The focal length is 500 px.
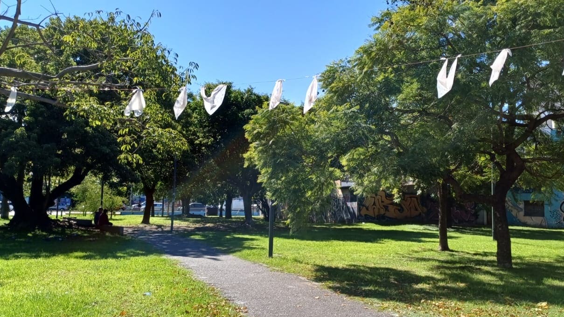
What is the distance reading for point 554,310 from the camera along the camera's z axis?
719 cm

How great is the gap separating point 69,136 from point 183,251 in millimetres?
7170

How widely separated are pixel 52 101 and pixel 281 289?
182 inches

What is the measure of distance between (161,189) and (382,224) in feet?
56.1

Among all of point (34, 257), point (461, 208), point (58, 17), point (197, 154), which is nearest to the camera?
point (58, 17)

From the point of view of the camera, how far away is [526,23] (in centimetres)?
938

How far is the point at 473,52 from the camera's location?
945cm

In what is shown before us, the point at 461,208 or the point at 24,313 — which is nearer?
the point at 24,313

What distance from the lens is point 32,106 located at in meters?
18.4

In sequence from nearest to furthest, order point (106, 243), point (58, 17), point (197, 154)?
point (58, 17) < point (106, 243) < point (197, 154)

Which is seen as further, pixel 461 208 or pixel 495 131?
pixel 461 208

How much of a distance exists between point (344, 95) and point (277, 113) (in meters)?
2.01

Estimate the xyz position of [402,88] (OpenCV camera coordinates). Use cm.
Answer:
(250, -145, 1020)

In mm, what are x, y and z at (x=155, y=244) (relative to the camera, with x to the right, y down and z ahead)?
(-4341, 2948, 17329)

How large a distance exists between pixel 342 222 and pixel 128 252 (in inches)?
933

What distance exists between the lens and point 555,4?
898 cm

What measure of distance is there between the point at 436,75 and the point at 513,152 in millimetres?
3512

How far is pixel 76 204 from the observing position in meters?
44.5

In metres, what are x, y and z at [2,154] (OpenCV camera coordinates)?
(-9.29, -0.14, 17.20)

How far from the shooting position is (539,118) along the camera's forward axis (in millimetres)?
10811

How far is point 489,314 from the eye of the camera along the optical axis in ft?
22.5

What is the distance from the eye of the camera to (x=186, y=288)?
8294mm
